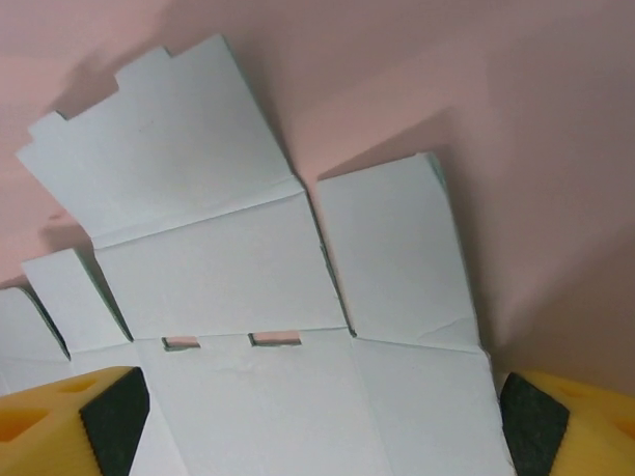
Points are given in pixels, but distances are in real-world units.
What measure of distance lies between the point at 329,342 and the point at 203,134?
69mm

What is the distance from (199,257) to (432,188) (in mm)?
77

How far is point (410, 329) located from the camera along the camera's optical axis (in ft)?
0.34

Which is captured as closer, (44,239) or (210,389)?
(210,389)

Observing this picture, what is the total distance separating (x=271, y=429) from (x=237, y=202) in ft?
0.27

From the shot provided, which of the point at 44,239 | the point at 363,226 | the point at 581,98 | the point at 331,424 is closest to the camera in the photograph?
the point at 581,98

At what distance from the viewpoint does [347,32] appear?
9.1 centimetres

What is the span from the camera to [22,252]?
18.9 centimetres

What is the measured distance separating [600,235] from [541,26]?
0.137 feet

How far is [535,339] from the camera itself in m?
0.09

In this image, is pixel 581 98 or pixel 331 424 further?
pixel 331 424

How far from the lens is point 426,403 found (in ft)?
0.35

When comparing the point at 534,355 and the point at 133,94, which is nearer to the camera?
the point at 534,355

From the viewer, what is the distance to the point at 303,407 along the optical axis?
131 millimetres

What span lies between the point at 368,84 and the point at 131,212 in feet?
0.30

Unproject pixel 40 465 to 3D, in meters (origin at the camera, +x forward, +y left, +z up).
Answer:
(0.061, 0.042, -0.034)

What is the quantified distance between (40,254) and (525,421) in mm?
197

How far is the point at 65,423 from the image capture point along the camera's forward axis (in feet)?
0.22

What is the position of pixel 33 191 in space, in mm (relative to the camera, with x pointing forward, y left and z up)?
(169, 119, 20)

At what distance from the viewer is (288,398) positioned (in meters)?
0.13

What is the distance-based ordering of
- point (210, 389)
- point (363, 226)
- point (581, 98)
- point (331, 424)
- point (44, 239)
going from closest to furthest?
1. point (581, 98)
2. point (363, 226)
3. point (331, 424)
4. point (210, 389)
5. point (44, 239)

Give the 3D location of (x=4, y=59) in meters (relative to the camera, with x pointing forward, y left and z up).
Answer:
(0.151, 0.116, 0.066)

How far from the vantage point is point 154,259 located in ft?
0.46
